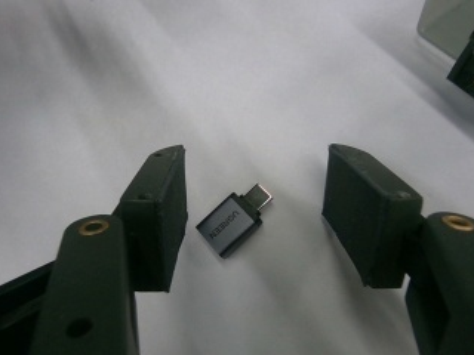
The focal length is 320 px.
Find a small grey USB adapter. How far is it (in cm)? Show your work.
Location: (230, 224)
Opposite edges: (210, 243), (265, 191)
Span in pixels = √((265 − 210)² + (243 − 191)²) = 76 px
Actual span ≈ 2.5 cm
Depth = focal length × actual span ÷ span in pixels = 320 × 2.5 ÷ 76 = 10.5 cm
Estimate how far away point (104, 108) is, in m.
0.148
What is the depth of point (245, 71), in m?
0.137
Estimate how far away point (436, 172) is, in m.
0.104
